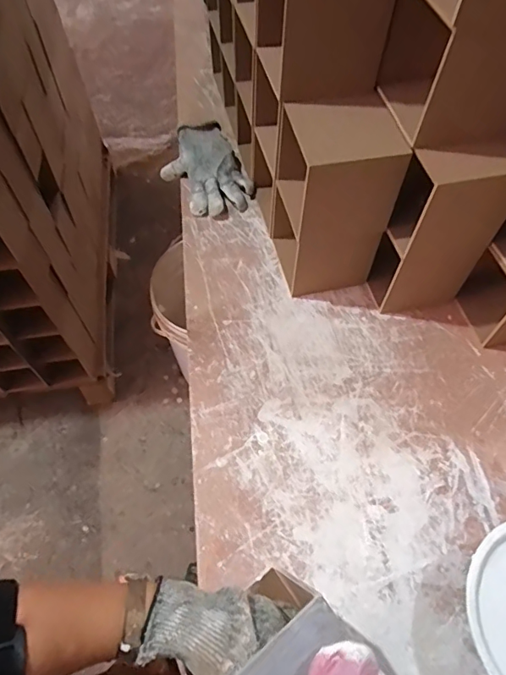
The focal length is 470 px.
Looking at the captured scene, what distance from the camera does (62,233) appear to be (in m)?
1.092

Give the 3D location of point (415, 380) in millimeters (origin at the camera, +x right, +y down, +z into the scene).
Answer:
(201, 53, 584)

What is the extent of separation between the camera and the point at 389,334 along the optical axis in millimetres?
619

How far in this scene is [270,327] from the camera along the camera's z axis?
62.3cm

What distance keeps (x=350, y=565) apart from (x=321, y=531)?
0.041 m

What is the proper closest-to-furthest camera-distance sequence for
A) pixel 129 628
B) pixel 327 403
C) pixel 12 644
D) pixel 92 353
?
1. pixel 12 644
2. pixel 129 628
3. pixel 327 403
4. pixel 92 353

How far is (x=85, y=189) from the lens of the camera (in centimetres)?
135.8

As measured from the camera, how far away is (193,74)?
0.914m

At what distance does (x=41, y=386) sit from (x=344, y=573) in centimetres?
98.7

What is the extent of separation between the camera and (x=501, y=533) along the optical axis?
442 mm

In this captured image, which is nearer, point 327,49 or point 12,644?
point 12,644

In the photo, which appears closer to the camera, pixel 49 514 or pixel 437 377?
pixel 437 377

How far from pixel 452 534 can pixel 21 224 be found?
0.828m

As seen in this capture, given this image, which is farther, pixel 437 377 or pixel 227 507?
pixel 437 377

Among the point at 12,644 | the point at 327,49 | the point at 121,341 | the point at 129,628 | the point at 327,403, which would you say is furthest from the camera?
the point at 121,341

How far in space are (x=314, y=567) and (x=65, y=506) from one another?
92.8 cm

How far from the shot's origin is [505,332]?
1.963 ft

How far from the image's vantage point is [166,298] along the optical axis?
1062 mm

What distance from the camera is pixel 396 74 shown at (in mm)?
503

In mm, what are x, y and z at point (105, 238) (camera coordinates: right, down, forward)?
(-462, -311, 1482)

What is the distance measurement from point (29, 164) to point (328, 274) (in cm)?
66.5

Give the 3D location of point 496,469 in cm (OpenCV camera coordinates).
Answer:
(27.1, 14.8, 52.8)

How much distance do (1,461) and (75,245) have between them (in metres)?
0.618
